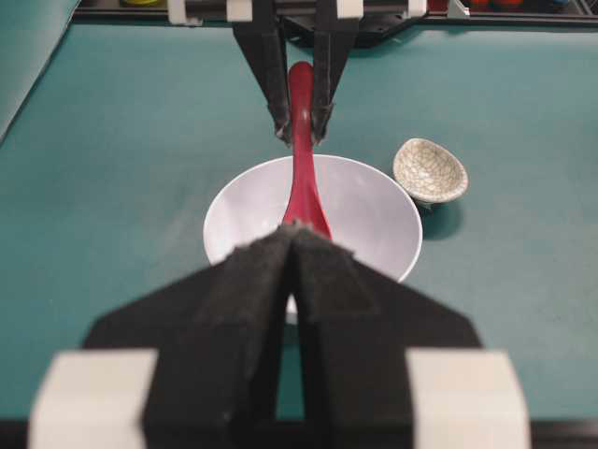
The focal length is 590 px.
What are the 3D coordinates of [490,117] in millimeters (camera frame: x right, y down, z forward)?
(182, -93, 534)

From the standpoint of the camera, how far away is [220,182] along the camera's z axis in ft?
1.578

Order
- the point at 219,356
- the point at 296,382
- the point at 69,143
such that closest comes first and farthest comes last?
1. the point at 219,356
2. the point at 296,382
3. the point at 69,143

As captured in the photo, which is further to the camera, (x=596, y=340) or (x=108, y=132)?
(x=108, y=132)

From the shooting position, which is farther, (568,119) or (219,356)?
(568,119)

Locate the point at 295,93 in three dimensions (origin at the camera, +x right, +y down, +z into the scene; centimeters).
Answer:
(0.3, -5.4, 25.0)

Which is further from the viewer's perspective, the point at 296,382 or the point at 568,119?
the point at 568,119

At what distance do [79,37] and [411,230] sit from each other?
447mm

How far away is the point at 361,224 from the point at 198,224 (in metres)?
0.123

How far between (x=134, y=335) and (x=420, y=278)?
0.367 metres

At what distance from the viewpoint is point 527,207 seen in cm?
45.5

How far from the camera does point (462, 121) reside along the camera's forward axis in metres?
0.531

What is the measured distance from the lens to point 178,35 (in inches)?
25.26

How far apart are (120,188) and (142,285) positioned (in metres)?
0.104

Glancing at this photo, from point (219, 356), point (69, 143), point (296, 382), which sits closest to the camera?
point (219, 356)

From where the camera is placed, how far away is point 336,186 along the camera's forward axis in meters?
0.437

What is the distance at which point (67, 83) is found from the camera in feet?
1.922

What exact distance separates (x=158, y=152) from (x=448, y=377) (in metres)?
0.479

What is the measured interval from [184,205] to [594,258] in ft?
0.996

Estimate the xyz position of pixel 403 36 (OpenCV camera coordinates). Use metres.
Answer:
(0.122, -0.195, 0.631)

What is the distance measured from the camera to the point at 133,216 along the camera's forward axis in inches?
17.99

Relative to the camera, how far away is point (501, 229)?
0.439 m

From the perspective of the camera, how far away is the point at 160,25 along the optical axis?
65.7cm
